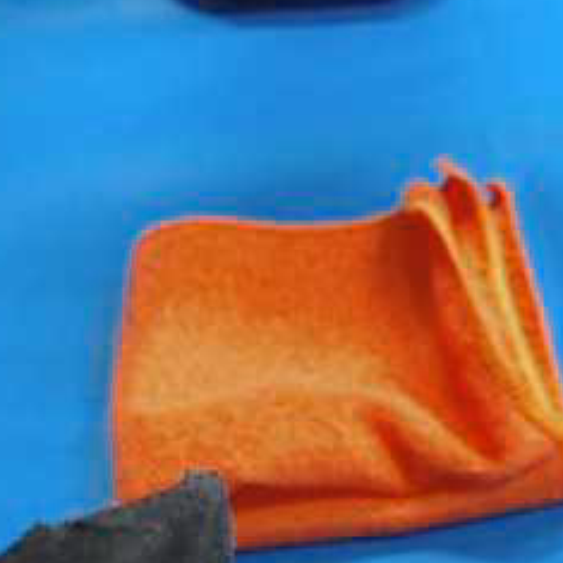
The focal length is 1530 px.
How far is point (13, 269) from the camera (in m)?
0.575
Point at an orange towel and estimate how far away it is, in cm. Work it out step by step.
Location: (358, 370)
Opposite edges: (114, 410), (544, 324)
Apparent size = √((544 − 114)² + (410 − 324)²) = 439 px
Actual size ≈ 14.0 cm
Distance = focal length × actual size ÷ apparent size = 1530 × 14.0 ÷ 439 = 48.8 cm
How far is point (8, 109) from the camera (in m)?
0.674
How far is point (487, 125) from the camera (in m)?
0.635
